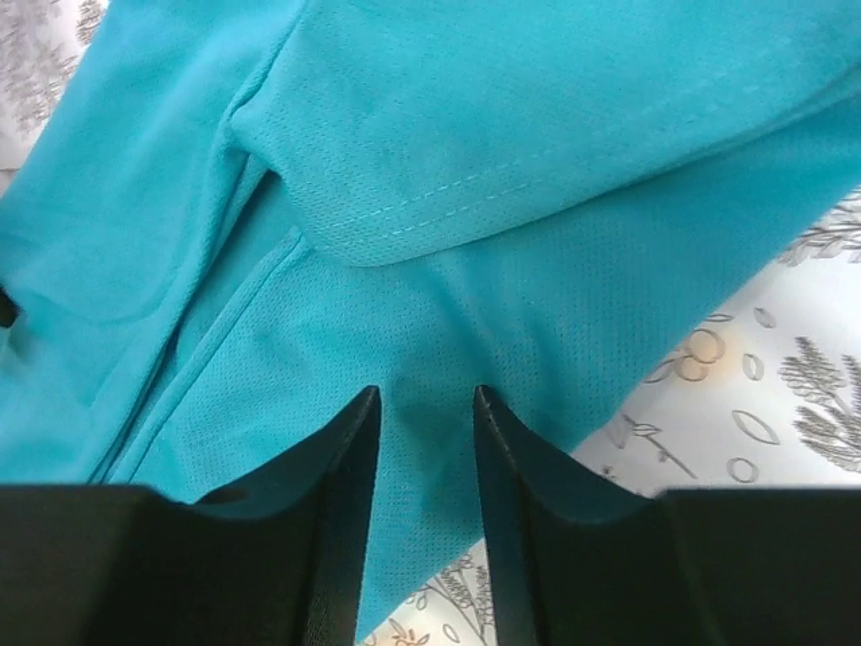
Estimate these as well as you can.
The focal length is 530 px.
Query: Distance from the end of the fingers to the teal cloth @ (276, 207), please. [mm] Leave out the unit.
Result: 76
